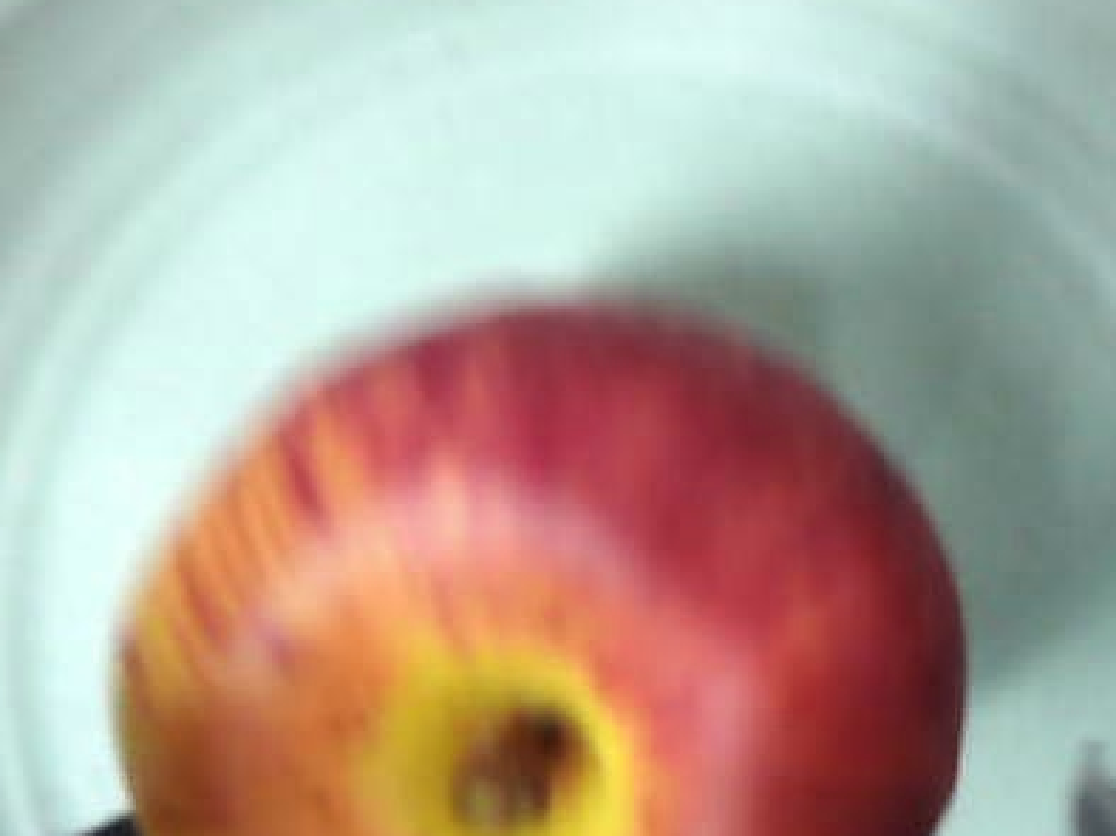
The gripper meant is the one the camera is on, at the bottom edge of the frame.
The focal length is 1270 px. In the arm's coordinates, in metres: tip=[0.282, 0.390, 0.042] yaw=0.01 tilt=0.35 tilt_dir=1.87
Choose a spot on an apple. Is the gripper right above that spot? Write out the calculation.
Apple: at (542, 664)
Where the gripper would land: (655, 815)
Gap right in the picture ~ -0.005 m
Gap up in the picture ~ 0.020 m
Picture right, in the arm's axes = (cos(yaw), sin(yaw)) = (cos(0.01), sin(0.01)) = (1.000, 0.010)
Picture up, in the arm's axes = (-sin(yaw), cos(yaw)) = (-0.010, 1.000)
Move = gap right * picture right + gap up * picture up = -0.005 * (1.000, 0.010) + 0.020 * (-0.010, 1.000) = (-0.005, 0.020) m
Goal = tip + move = (0.282, 0.390) + (-0.005, 0.020) = (0.277, 0.410) m
Distance to move = sqrt((-0.005)**2 + 0.020**2) = 0.021 m
Lined up (within 0.02 m)? 0.021 >= 0.02, so no
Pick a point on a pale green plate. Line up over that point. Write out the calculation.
Pale green plate: at (1035, 160)
Where the gripper would land: (655, 815)
Gap right in the picture ~ 0.040 m
Gap up in the picture ~ 0.072 m
Picture right, in the arm's axes = (cos(yaw), sin(yaw)) = (cos(0.01), sin(0.01)) = (1.000, 0.010)
Picture up, in the arm's axes = (-sin(yaw), cos(yaw)) = (-0.010, 1.000)
Move = gap right * picture right + gap up * picture up = 0.040 * (1.000, 0.010) + 0.072 * (-0.010, 1.000) = (0.039, 0.072) m
Goal = tip + move = (0.282, 0.390) + (0.039, 0.072) = (0.321, 0.462) m
Distance to move = sqrt(0.039**2 + 0.072**2) = 0.082 m
Lined up to begin with (within 0.02 m)? 0.082 >= 0.02, so no
